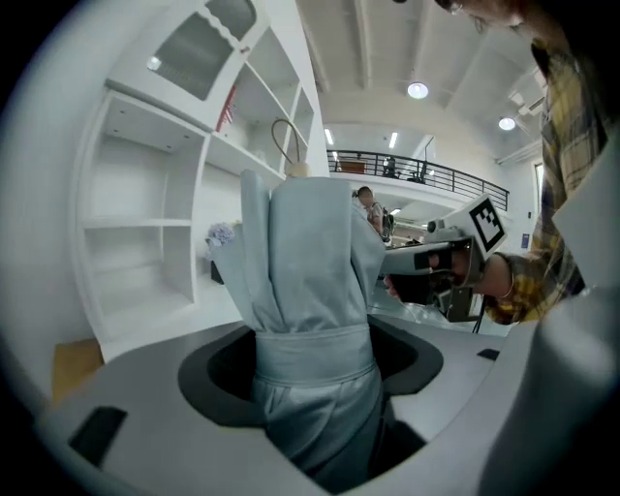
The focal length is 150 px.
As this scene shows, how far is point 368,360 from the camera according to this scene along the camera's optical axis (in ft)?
0.244

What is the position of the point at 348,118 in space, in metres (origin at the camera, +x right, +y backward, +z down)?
(1.225, -3.846, -4.307)

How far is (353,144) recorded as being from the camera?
457.9 centimetres

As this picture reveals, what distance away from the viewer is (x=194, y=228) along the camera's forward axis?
12.87 inches

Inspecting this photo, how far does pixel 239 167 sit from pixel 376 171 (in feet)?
14.689

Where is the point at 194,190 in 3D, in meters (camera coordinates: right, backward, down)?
(-0.302, -0.304, -0.149)

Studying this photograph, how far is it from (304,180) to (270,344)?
10.0 centimetres

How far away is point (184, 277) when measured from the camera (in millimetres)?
354

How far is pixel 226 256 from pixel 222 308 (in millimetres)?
417

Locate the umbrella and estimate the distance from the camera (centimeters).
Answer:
(310, 292), 7.7 centimeters

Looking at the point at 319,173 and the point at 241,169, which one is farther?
the point at 319,173

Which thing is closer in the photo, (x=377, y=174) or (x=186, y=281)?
(x=186, y=281)

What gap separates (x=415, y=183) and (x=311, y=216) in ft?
15.630

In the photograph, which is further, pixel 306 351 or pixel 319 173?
pixel 319 173

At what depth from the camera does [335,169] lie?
428.7cm

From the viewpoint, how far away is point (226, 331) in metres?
0.072

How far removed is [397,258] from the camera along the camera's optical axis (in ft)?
0.502

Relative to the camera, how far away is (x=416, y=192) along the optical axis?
137.18 inches
